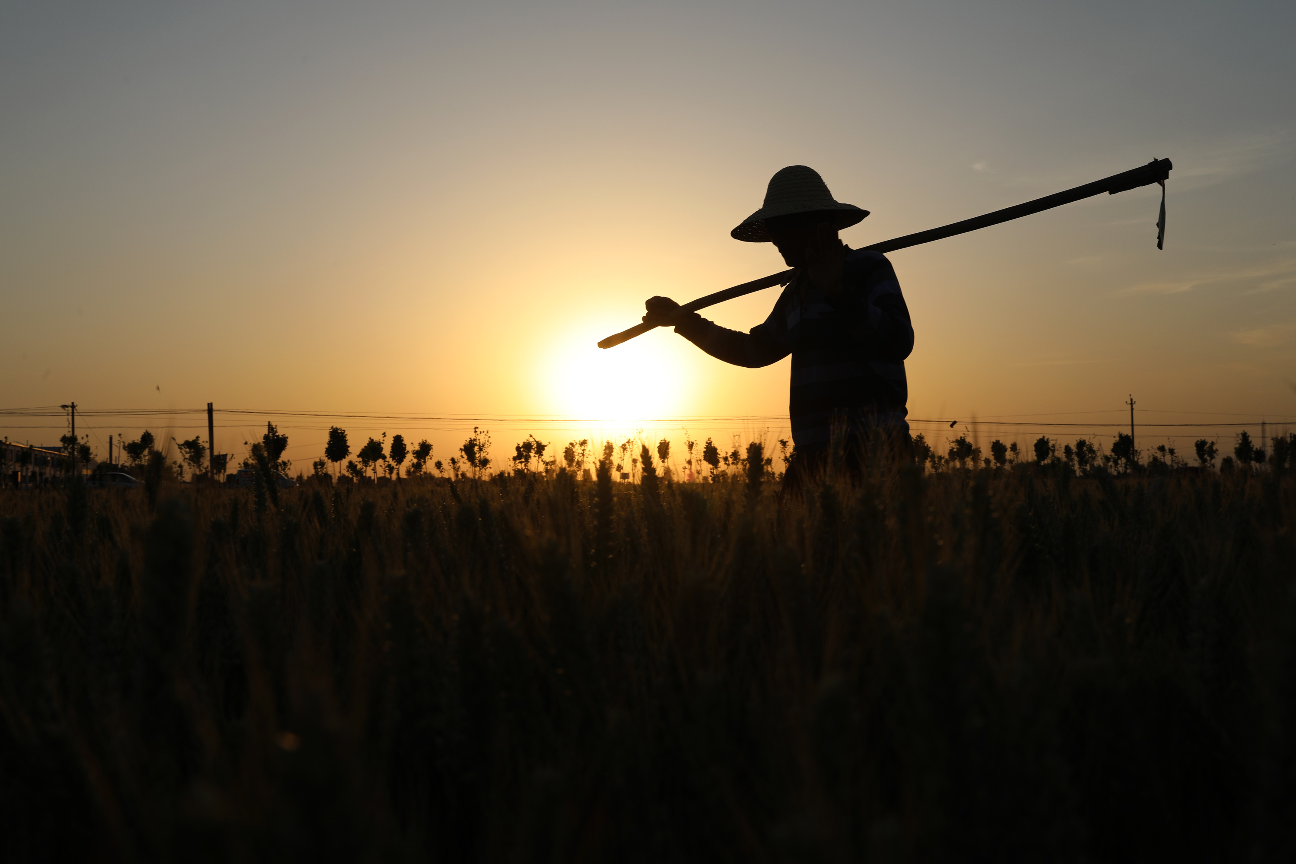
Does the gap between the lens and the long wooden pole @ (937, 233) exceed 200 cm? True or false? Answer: true
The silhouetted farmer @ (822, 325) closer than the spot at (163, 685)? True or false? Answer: false
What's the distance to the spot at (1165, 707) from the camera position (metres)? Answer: 0.990 m
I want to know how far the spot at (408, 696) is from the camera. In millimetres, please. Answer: 990 mm
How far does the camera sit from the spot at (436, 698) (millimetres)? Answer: 996 mm
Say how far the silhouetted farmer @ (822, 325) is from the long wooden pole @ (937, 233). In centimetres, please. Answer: 43.0 cm
